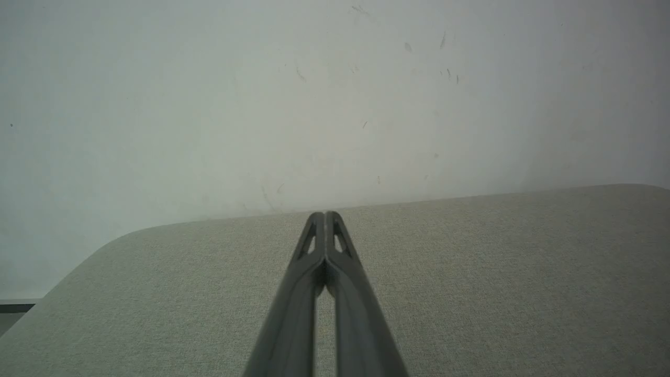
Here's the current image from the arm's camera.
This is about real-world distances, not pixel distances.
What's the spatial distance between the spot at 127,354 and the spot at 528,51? 747 millimetres.
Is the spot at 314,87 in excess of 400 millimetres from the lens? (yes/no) Yes.
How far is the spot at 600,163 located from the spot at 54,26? 1139 millimetres.
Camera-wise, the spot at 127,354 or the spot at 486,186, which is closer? The spot at 127,354.
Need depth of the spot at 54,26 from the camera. 397 millimetres.
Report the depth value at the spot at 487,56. 471 millimetres.
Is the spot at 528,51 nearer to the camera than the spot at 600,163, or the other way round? The spot at 528,51.
